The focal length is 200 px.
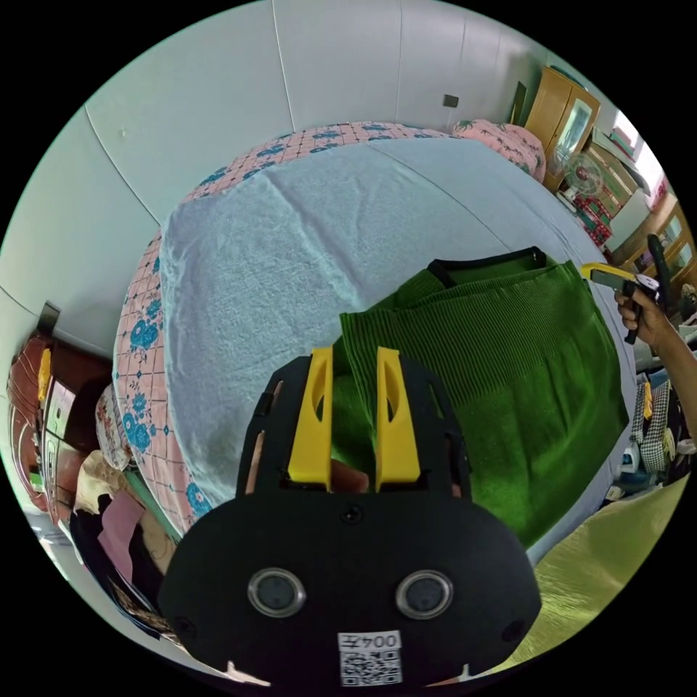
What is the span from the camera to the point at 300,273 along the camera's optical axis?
0.29 metres

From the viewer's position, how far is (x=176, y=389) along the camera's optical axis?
0.23 m

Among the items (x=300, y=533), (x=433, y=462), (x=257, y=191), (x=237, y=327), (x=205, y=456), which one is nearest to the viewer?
(x=300, y=533)

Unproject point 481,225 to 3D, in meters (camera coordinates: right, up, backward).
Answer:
(0.268, 0.265, -0.320)

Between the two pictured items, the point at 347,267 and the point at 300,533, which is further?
the point at 347,267

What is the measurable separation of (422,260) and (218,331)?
1.092 feet

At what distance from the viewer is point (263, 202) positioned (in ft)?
1.14

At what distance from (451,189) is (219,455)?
25.95 inches

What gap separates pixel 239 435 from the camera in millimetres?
224

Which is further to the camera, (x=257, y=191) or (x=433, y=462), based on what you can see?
(x=257, y=191)

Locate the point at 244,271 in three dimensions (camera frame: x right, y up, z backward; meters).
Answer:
(-0.175, 0.139, -0.297)

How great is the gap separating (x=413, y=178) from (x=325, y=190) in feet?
0.70

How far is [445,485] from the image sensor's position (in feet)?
0.19

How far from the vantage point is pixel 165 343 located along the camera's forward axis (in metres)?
0.25

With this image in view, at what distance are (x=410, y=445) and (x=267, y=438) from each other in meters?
0.05

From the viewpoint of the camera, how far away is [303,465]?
0.06 m

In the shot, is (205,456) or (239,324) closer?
(205,456)

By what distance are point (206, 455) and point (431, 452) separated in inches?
10.28

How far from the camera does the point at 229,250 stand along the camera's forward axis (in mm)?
313

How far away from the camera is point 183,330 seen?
25.8 centimetres

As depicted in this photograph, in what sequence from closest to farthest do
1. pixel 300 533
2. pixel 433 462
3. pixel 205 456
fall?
pixel 300 533 < pixel 433 462 < pixel 205 456

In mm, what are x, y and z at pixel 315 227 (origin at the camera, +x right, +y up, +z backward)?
(-61, 224, -318)

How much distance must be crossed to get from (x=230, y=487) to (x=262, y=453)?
0.21 m
